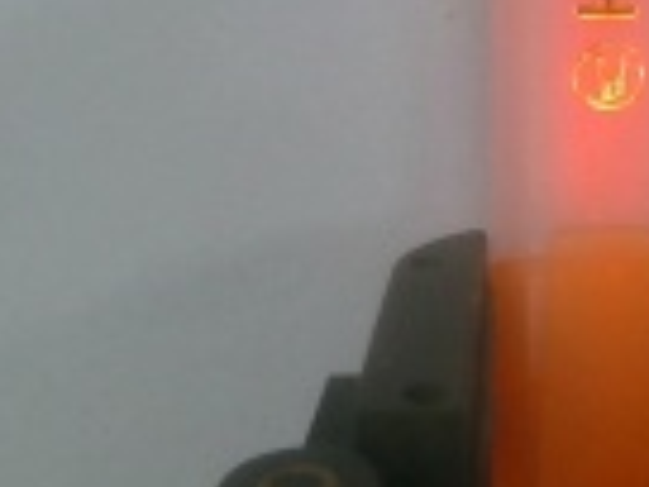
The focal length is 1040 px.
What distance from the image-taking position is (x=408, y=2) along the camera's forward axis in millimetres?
124

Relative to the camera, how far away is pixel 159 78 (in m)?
0.125

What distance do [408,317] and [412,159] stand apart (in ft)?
0.123

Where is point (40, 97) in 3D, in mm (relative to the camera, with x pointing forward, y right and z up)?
(126, -31, 17)

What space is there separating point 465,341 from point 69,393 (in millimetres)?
54

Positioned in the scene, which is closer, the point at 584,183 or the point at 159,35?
the point at 584,183

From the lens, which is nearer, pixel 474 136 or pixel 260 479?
pixel 260 479

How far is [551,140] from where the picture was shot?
0.284 ft

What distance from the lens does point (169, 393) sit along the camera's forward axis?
11.6 centimetres

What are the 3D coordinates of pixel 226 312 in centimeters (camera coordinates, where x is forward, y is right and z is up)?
(11.8, -1.0, -0.8)

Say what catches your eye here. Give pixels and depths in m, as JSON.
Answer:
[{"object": "orange highlighter", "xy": [613, 164], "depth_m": 0.085}]

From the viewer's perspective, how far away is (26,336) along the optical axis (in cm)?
12.0

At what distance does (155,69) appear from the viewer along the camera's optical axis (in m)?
0.125

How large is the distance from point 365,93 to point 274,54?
0.038 ft

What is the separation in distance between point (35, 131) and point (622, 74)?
0.069 metres

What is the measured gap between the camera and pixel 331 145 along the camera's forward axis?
0.121 m

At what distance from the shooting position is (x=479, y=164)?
118mm
